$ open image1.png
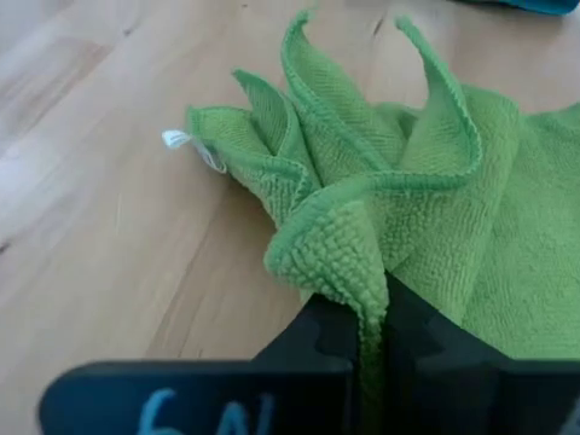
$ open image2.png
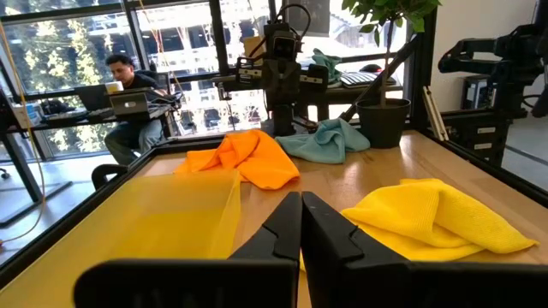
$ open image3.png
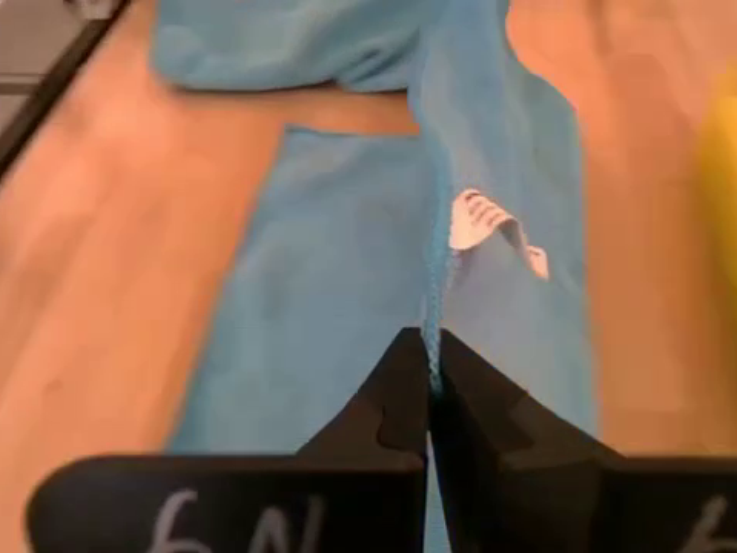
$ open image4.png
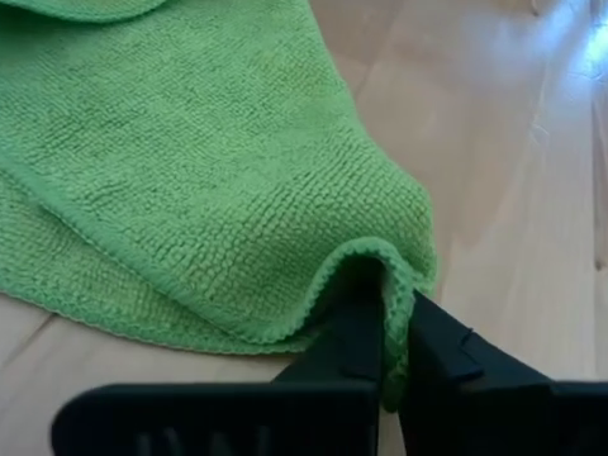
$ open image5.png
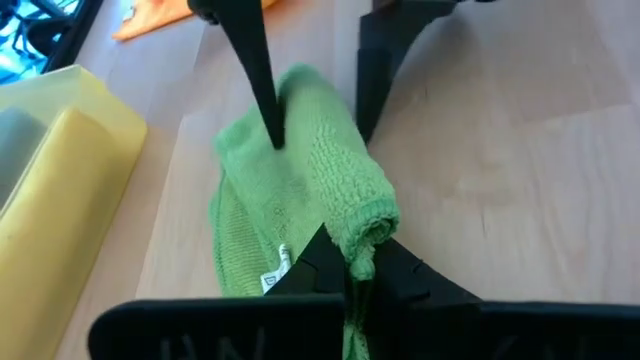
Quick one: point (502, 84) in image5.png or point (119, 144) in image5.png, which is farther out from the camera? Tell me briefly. point (119, 144) in image5.png
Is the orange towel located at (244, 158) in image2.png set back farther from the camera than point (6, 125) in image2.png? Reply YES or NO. NO
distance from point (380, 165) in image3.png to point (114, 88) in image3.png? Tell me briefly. 10.9 inches
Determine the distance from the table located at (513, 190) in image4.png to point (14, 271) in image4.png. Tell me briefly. About 5.5 inches apart.
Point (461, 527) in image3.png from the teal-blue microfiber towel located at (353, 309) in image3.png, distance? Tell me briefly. About 9.0 inches.
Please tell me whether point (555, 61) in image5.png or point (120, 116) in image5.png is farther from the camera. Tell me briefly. point (120, 116) in image5.png
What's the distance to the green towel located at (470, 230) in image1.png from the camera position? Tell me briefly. Roughly 5.1 inches.
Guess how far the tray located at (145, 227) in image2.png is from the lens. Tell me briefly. 17.6 inches, roughly.
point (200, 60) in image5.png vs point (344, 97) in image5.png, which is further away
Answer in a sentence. Point (200, 60) in image5.png is further away.
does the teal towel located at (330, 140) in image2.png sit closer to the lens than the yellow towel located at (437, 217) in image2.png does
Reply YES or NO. NO
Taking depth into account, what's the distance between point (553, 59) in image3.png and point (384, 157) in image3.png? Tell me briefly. Approximately 7.3 inches.
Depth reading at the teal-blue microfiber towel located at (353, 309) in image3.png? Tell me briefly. Approximately 11.9 inches.
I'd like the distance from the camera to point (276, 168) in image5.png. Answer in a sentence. It's roughly 7.1 inches from the lens.
